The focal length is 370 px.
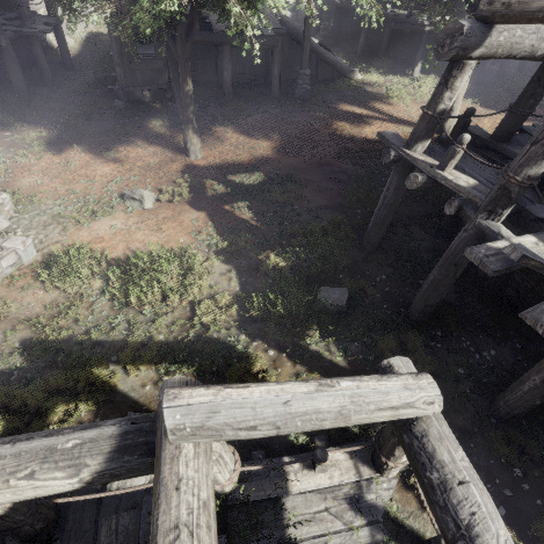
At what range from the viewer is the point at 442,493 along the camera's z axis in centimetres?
321

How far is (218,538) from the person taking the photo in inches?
184

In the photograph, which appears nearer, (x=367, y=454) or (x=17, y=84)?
(x=367, y=454)

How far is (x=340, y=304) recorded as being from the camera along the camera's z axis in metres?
7.76

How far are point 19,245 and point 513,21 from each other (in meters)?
10.3

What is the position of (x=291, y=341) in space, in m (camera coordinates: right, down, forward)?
(0.41, 1.36, 7.29)

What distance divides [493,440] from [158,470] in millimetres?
5445

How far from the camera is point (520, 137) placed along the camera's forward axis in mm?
8428

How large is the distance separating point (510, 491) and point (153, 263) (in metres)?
7.48

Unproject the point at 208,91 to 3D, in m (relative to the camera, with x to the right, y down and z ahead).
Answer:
(-2.92, -8.45, 17.45)

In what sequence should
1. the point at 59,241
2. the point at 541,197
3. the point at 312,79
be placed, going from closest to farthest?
the point at 541,197 < the point at 59,241 < the point at 312,79

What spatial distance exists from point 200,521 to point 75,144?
14.1 meters

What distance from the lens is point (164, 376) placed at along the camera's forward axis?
6854mm

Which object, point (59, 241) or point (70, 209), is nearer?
point (59, 241)

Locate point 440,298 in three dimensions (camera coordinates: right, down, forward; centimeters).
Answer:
(330, 52, 705)

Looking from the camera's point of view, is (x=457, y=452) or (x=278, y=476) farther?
(x=278, y=476)

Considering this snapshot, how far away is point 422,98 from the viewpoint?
18206mm

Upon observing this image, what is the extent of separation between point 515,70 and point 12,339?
29083 millimetres

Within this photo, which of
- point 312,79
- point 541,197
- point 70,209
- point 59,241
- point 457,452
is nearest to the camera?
point 457,452

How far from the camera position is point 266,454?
18.3ft

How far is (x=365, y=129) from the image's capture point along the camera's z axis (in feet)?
49.9

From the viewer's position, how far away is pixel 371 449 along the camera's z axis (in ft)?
18.4

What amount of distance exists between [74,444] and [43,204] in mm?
9251
